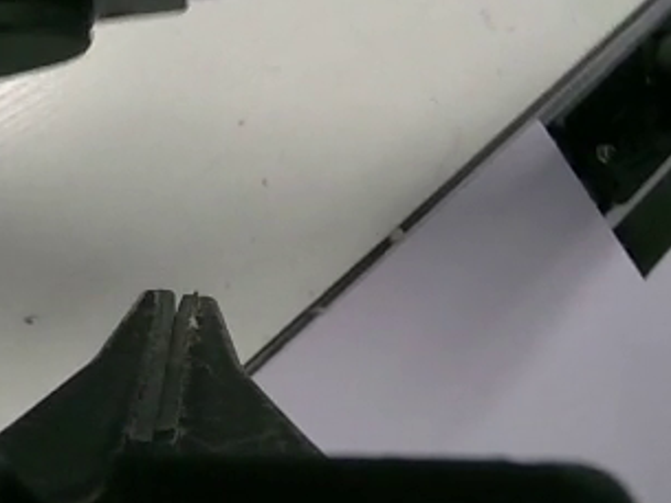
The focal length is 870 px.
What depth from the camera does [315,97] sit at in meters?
0.488

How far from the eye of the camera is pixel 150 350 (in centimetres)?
11.1

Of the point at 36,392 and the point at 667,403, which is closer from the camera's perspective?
the point at 36,392

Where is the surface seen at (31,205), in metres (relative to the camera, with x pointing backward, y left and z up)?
(-0.412, 0.150, 0.023)

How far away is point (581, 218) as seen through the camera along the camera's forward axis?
0.564 meters

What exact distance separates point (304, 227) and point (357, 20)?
5.00 inches

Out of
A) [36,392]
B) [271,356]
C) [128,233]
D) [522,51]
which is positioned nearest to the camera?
[36,392]

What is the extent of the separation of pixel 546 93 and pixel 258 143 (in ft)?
0.664

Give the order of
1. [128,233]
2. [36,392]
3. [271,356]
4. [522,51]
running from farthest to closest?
[522,51] → [271,356] → [128,233] → [36,392]

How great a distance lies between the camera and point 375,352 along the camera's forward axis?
0.490m

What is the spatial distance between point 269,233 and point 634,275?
25.2cm

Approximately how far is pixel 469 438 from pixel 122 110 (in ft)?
0.885

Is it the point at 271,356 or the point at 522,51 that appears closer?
the point at 271,356

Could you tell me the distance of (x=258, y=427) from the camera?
8.8 centimetres

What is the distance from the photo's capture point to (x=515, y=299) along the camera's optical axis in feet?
1.760

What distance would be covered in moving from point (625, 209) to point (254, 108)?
0.855 ft

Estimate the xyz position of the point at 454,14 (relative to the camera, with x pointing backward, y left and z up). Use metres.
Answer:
(-0.536, -0.071, 0.145)

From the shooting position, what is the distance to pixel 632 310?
0.577 metres

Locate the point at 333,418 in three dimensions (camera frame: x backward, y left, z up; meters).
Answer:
(-0.476, 0.002, -0.090)

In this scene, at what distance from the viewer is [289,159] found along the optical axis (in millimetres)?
478

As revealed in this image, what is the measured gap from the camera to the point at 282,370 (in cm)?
46.5

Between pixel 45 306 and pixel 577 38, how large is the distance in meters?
0.376

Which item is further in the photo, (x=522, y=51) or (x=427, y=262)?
(x=522, y=51)
